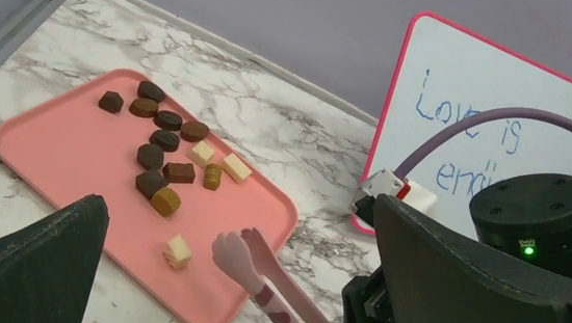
1. Is the point at x=387, y=110 located more distant from the camera compared to the point at x=313, y=315? Reply YES or NO.
YES
2. is the point at x=540, y=131 nearer to camera compared to the point at x=54, y=256
Reply YES or NO.
NO
3. Could you estimate how far the point at x=42, y=154 is from the camera?
17.8 inches
4. depth from camera for the point at x=368, y=221
11.7 inches
